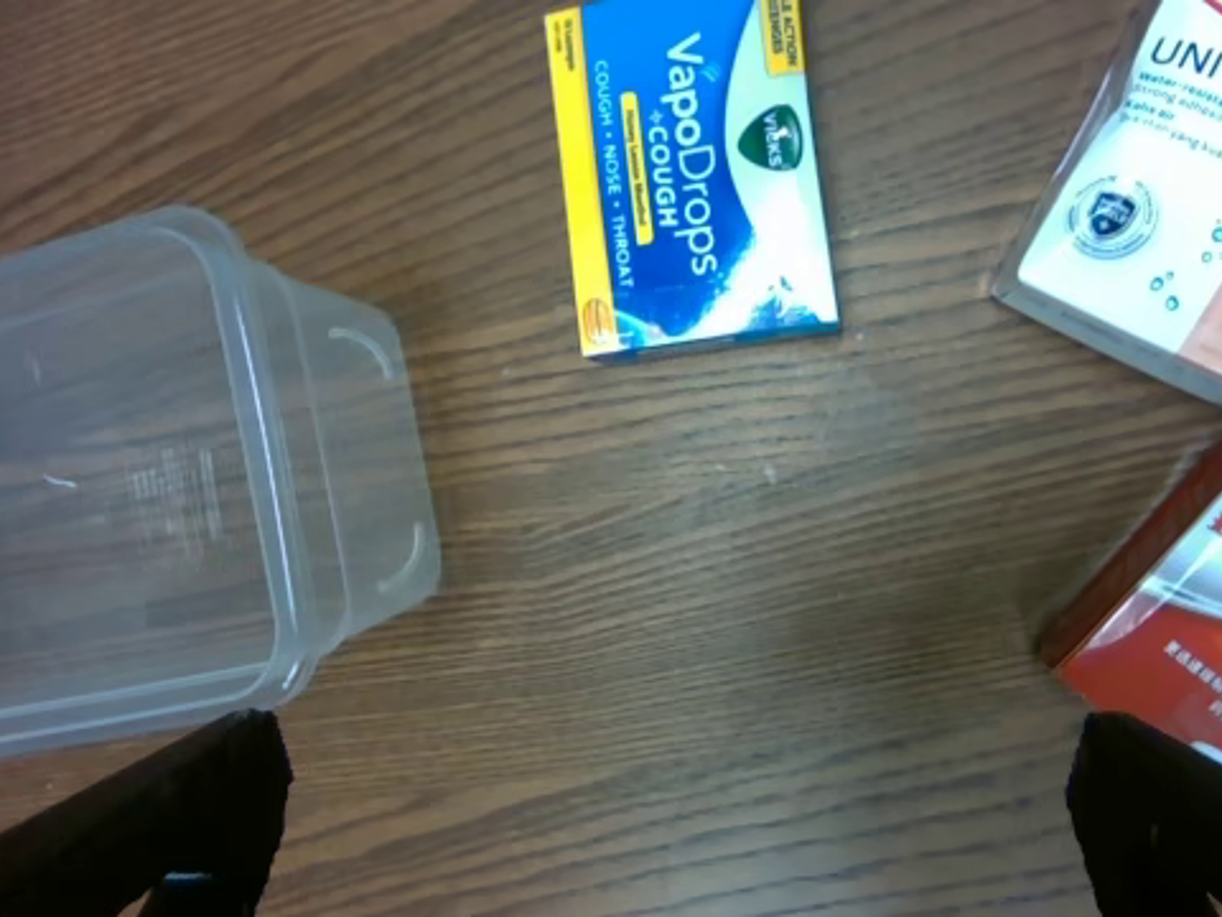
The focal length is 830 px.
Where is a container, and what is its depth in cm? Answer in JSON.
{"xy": [141, 408], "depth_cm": 32.9}
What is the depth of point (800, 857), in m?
0.276
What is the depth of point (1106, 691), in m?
0.227
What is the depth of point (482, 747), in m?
0.300
